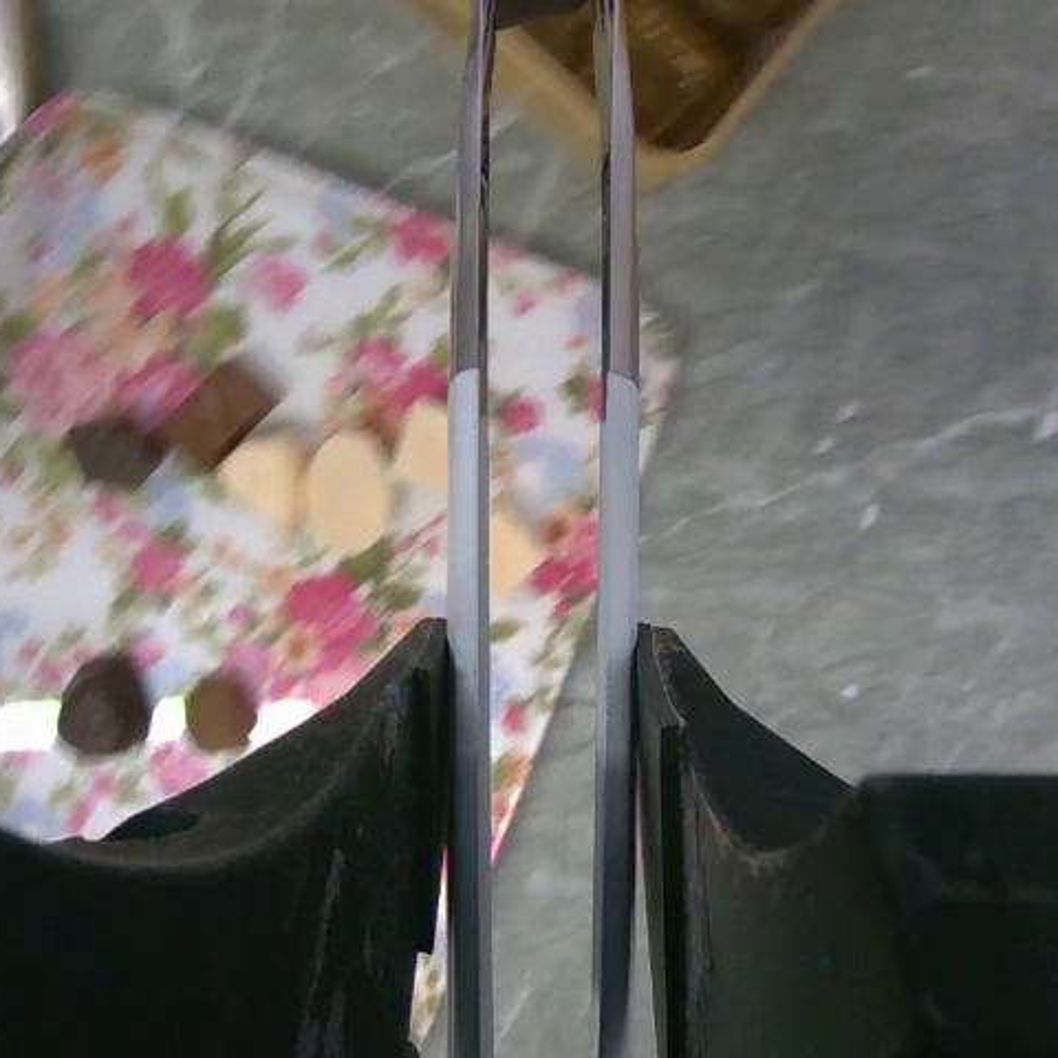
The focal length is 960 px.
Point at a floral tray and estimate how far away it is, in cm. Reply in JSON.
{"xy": [184, 254], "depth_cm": 30.6}
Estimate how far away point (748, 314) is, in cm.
33.3
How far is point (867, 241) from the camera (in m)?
0.33
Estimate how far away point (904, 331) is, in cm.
34.1
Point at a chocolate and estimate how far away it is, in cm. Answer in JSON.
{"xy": [106, 699], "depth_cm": 31.4}
